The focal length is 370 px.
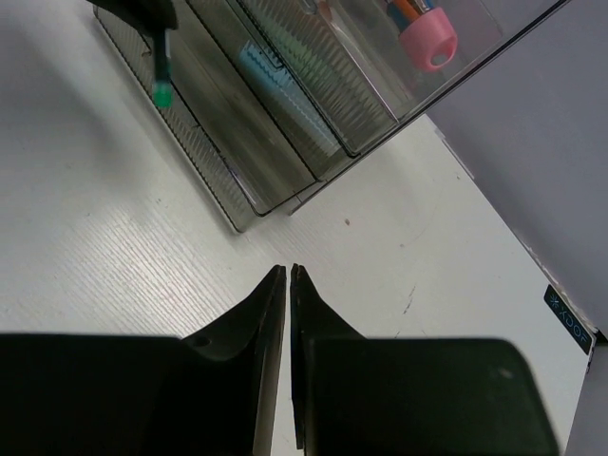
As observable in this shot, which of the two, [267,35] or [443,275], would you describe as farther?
[443,275]

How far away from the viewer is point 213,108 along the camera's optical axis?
351 mm

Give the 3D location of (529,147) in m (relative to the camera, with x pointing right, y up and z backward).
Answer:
(0.288, 0.110, -0.470)

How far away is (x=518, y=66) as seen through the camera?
42.7 cm

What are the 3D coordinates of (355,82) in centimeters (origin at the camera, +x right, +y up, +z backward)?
(3.3, 9.7, -23.8)

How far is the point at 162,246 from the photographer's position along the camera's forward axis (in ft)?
0.984

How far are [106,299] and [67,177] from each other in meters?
0.100

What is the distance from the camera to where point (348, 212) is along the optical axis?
15.68 inches

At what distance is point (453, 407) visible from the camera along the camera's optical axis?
3.1 cm

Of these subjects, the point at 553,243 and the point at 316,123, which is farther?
the point at 553,243

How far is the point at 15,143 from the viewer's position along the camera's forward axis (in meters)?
0.273

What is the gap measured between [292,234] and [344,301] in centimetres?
8.3

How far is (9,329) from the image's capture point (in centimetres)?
24.0

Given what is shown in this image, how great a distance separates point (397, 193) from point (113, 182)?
0.988 feet

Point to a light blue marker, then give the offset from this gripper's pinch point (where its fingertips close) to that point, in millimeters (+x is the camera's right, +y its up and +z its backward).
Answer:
(275, 82), offset (-16, 135, -141)

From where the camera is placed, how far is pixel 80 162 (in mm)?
290

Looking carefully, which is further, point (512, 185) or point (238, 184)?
point (512, 185)

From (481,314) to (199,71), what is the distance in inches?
16.32
